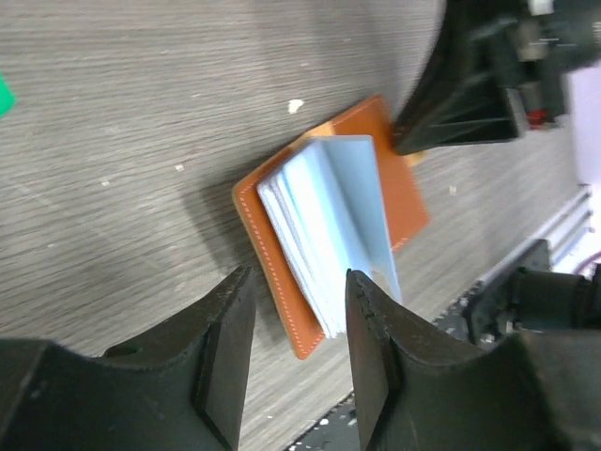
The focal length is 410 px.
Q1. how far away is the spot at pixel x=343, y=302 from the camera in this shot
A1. 233 mm, roughly.

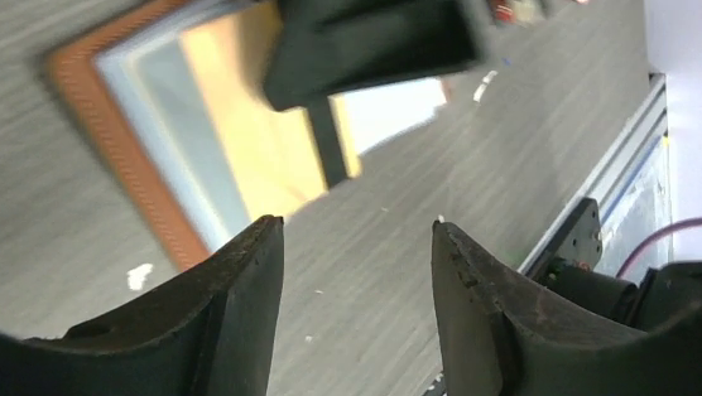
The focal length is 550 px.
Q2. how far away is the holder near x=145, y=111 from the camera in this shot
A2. 178 mm, roughly.

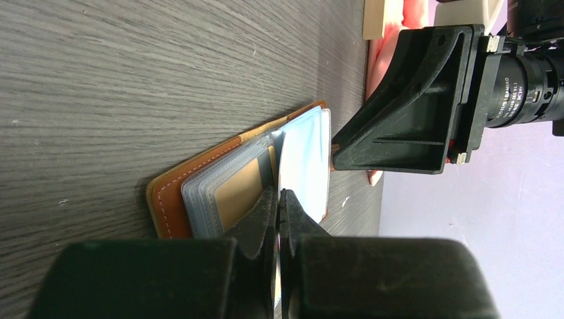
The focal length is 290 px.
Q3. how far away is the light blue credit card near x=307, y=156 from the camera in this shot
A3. 193 mm, roughly.

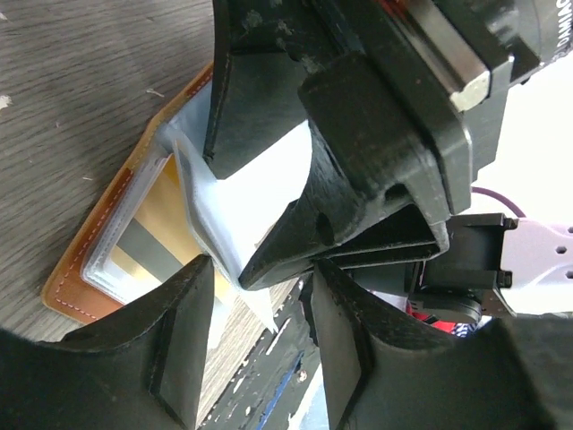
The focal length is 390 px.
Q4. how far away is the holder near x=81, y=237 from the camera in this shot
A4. 135 mm, roughly.

